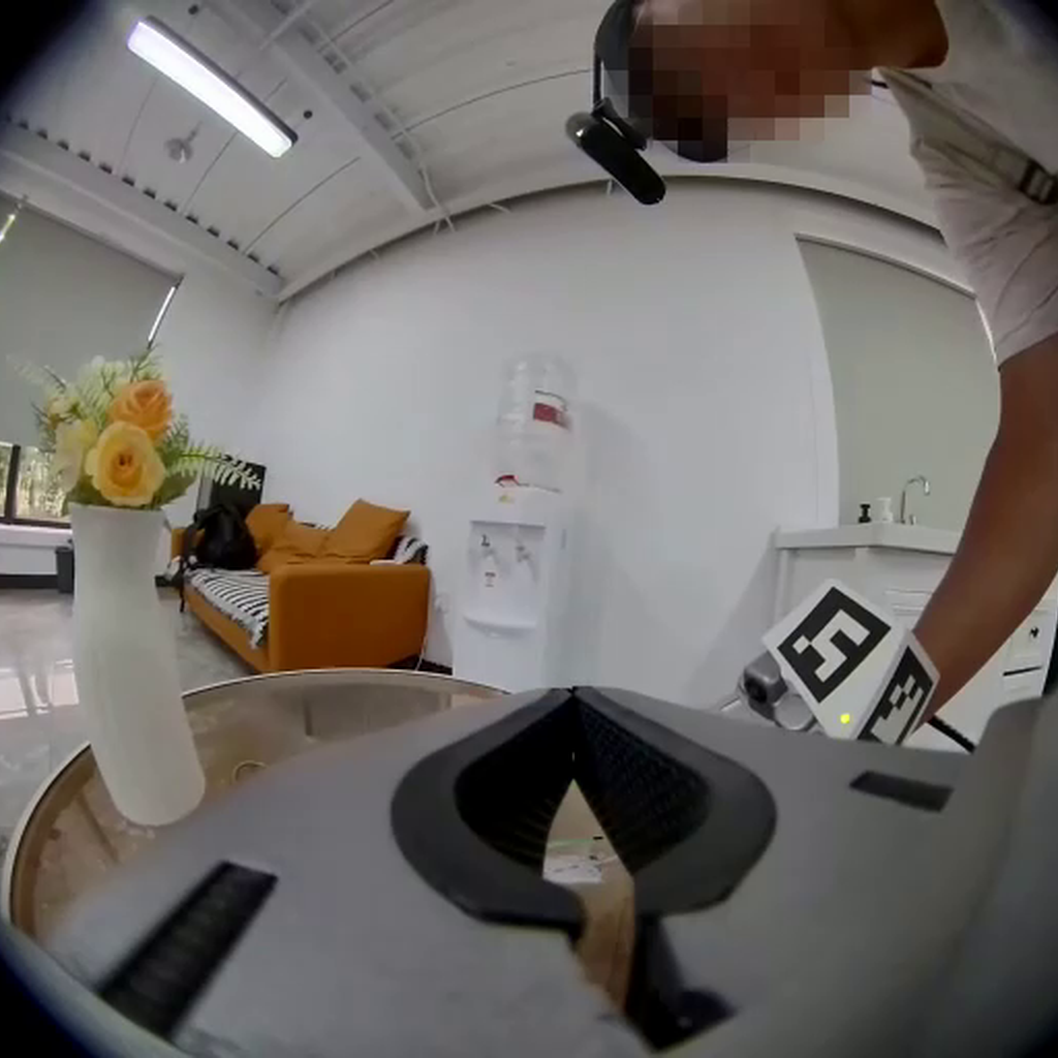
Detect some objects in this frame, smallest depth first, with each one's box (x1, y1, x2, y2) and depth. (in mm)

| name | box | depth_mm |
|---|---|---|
| orange sofa | [184, 504, 430, 674] | 866 |
| white water dispenser | [455, 486, 566, 692] | 930 |
| orange cushion | [322, 500, 411, 562] | 1310 |
| orange cushion | [256, 519, 329, 574] | 1398 |

